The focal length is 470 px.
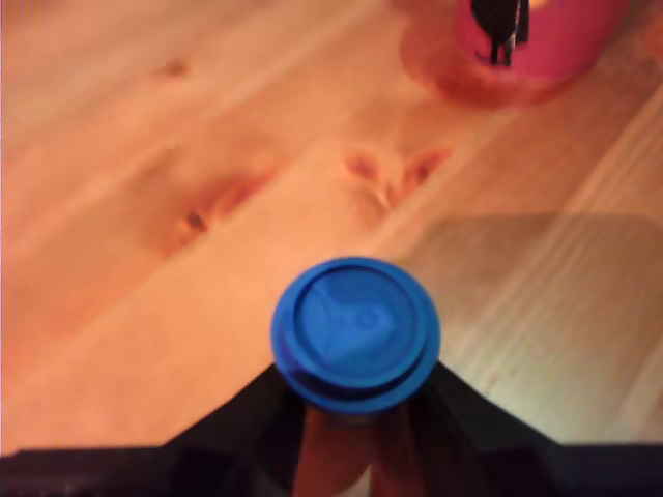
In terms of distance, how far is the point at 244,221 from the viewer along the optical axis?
17.7 centimetres

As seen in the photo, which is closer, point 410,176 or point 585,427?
point 585,427

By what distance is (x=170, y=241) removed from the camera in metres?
0.173

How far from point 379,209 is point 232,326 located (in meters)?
0.069

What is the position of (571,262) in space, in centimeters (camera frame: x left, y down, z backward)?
(-8.1, 0.4, -16.2)

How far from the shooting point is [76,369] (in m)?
0.148

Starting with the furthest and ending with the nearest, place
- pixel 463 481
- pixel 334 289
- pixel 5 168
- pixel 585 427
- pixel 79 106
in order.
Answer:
pixel 79 106 > pixel 5 168 > pixel 585 427 > pixel 334 289 > pixel 463 481

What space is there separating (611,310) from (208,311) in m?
0.132

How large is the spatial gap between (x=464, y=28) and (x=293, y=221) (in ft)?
0.417

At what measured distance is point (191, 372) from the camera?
0.479ft

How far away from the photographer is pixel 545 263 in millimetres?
162

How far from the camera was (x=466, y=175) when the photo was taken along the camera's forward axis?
185 millimetres

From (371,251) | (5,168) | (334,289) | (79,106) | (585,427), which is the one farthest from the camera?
(79,106)

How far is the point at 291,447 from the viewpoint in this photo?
0.104 meters

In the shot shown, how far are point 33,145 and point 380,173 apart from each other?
15.0cm

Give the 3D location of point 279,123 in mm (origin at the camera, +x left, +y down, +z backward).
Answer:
(24, -57, -206)

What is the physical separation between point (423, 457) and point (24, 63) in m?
0.261

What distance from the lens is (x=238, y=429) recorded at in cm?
8.3

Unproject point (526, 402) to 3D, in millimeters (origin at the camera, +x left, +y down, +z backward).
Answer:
(-56, 44, -137)

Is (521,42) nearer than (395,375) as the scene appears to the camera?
No

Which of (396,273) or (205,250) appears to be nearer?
(396,273)

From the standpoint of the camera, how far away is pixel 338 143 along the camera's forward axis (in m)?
0.198

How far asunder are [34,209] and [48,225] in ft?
0.036
